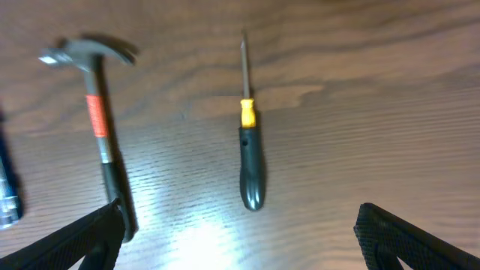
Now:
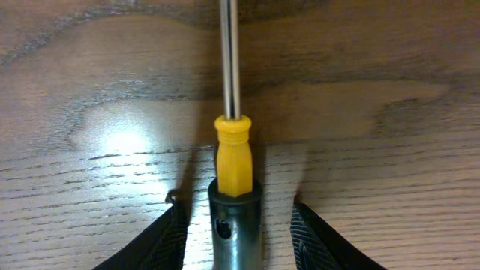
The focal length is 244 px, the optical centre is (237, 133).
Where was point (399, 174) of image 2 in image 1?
[315, 123]
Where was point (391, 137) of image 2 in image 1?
[308, 107]
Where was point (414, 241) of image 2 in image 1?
[332, 158]
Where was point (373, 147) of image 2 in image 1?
[301, 111]
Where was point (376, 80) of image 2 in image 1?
[297, 85]
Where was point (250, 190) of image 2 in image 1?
[255, 126]
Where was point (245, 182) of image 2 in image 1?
[252, 122]
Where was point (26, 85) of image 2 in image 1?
[174, 93]
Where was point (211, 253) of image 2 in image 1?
[239, 169]
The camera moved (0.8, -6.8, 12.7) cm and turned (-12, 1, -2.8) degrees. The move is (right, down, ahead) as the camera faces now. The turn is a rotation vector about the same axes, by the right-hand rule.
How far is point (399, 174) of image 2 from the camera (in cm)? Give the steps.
Same point in image 1: (315, 123)
Lens distortion: small
Without the rotation = (315, 123) rotated by (12, -1, 2.8) degrees = (314, 75)
Shift in y = 75 - 174 = -99 px
Pixels from centre = 75 - 133 = -58 px
Depth = (focal length * move down - pixels from centre * move ahead) / shift = (244 * (-6.8) - (-58) * 12.7) / (-99) = (-1659.2 - (-736.6)) / (-99) = -922.6 / (-99) = 9.3 cm
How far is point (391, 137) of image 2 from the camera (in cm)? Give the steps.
Same point in image 1: (308, 107)
Lens distortion: small
Without the rotation = (308, 107) rotated by (12, -1, 2.8) degrees = (309, 57)
Shift in x = 309 - 391 = -82 px
Pixels from centre = 309 - 237 = 72 px
Depth = (focal length * move right - pixels from centre * move ahead) / shift = (244 * 0.8 - 72 * 12.7) / (-82) = (195.2 - 914.4) / (-82) = -719.2 / (-82) = 8.8 cm
